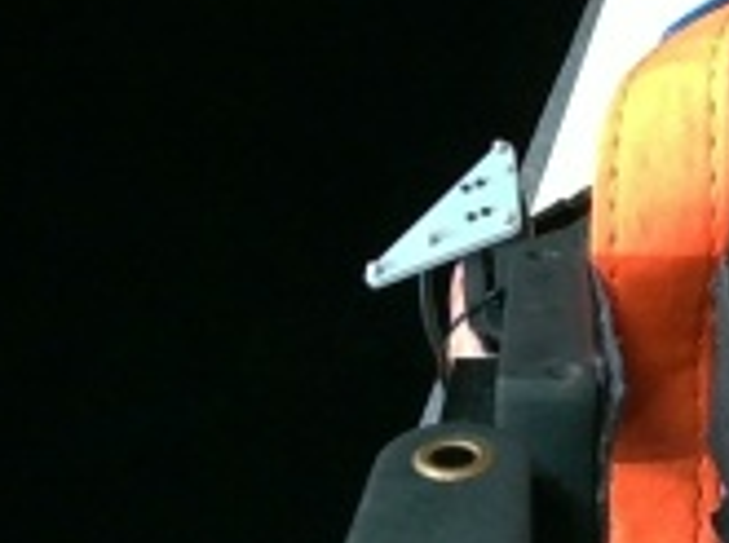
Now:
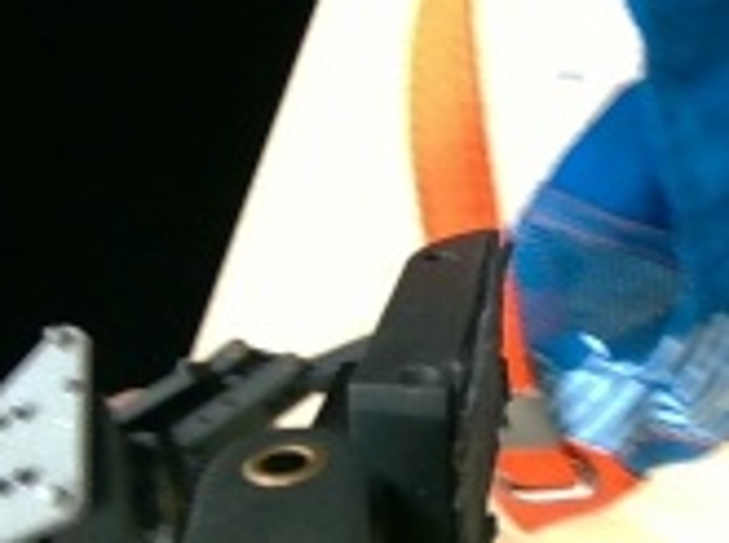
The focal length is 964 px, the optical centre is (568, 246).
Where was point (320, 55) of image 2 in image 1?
out of view
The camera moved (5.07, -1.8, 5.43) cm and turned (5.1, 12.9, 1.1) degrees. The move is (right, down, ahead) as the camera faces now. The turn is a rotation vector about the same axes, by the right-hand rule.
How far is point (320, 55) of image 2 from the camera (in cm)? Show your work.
Match in image 1: out of view, so can't triangulate
Depth ≈ 59.1 cm
